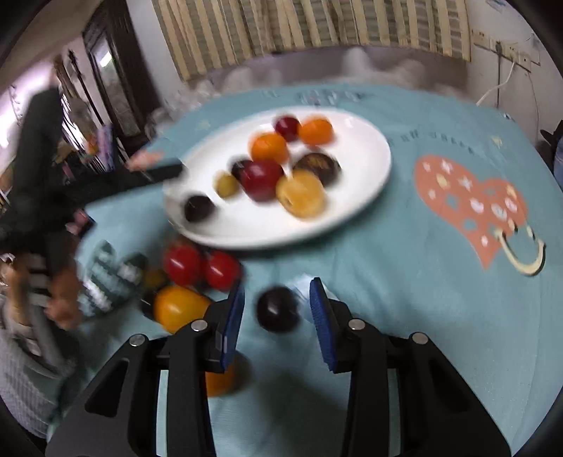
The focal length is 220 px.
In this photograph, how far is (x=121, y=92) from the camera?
3.186 feet

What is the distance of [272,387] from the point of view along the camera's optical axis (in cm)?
10.8

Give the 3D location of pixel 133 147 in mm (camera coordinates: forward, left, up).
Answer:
(1375, 1186, 668)

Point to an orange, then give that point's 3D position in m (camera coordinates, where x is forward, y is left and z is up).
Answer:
(220,380), at (0.102, 0.035, -0.089)

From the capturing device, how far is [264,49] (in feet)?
2.067

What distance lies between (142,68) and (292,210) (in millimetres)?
1645

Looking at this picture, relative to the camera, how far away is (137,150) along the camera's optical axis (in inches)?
54.48

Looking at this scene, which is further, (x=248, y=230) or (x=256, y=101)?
(x=256, y=101)

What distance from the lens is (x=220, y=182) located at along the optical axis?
0.706 ft

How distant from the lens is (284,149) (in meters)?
0.233

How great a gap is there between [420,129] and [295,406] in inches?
13.41

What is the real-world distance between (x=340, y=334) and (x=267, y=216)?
0.141 m

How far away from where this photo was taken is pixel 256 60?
2.702 feet

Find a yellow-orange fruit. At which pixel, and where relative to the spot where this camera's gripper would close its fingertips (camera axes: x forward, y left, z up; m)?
(179, 309), offset (-0.001, 0.068, -0.018)

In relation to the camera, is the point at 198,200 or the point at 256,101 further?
the point at 256,101

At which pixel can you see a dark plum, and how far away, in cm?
(277, 308), 10.1 cm

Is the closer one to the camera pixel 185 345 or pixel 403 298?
pixel 185 345

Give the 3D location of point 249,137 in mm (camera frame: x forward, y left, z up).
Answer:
(304, 45, 139)

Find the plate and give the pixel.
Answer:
(355, 197)

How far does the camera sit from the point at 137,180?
0.422 ft

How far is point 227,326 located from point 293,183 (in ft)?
0.403
